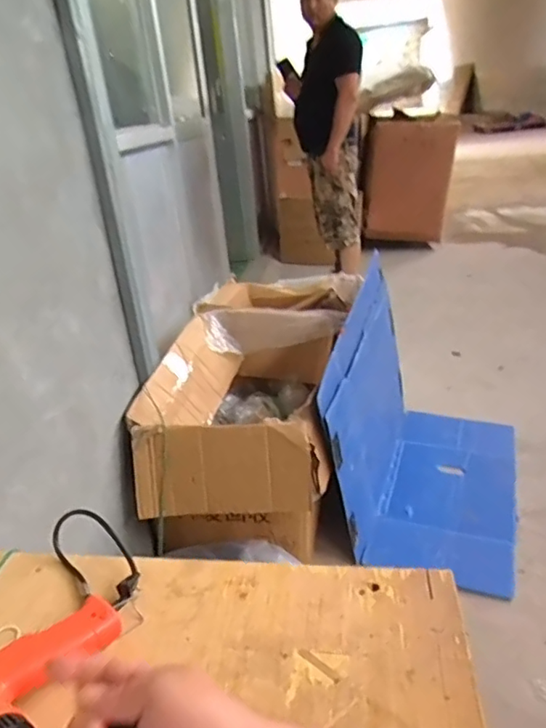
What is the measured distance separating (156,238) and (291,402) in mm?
915

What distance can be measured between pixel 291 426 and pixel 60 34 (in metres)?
0.97

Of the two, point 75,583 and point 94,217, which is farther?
point 94,217

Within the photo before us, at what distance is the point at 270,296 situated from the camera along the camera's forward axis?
2.27 metres

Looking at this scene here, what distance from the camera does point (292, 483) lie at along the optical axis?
131.8 cm

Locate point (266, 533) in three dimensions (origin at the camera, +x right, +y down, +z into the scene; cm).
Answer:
(-1.5, 42.2, 140.6)

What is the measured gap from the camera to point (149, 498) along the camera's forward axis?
134.3 centimetres

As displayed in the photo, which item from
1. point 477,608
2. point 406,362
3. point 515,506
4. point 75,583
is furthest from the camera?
point 406,362

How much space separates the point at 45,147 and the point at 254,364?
3.157ft

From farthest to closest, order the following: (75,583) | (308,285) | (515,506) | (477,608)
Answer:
(308,285) > (515,506) > (477,608) > (75,583)

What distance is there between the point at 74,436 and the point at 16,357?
26.4cm

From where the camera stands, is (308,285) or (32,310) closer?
(32,310)

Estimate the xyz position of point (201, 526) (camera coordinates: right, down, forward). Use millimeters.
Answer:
(-174, 395, 1376)

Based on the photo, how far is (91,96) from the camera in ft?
4.07

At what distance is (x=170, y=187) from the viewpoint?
2251 mm

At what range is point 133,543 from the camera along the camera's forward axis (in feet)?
4.47

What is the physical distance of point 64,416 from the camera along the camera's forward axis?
1.12 m

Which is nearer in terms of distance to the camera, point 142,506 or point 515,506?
point 142,506

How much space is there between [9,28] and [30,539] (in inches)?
35.29

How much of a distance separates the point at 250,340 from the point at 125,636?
1.33 meters

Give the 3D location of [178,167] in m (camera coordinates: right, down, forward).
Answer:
(-0.382, -0.792, 2.281)

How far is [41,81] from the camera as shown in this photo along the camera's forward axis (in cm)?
108.3

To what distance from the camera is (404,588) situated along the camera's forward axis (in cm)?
60.7
